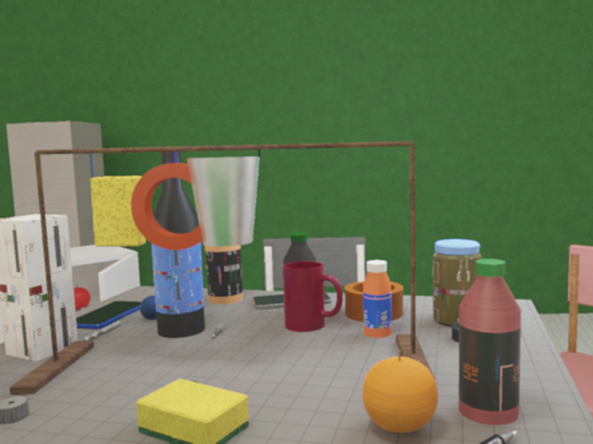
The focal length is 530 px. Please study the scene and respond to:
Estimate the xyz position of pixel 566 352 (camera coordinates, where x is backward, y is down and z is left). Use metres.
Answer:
(-1.839, 0.472, -0.971)

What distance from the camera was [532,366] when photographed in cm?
67.8

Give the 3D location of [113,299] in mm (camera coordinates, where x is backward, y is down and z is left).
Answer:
(-1112, 160, 373)

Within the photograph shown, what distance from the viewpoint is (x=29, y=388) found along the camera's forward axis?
2.199 feet

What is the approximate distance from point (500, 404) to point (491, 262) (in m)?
0.147

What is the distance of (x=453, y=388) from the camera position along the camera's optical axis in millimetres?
626

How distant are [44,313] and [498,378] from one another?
2.057ft

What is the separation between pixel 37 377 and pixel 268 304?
0.413 metres

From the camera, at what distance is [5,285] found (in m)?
0.795

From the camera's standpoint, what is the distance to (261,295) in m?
1.098

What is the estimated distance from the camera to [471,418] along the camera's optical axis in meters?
0.547

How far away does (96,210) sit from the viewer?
717 mm

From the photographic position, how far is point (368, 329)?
81.9 centimetres

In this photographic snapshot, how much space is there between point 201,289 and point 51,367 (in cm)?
24.3

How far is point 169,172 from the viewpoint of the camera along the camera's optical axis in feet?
2.235

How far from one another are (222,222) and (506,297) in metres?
0.343

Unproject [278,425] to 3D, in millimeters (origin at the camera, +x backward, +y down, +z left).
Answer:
(-560, 215, 19)
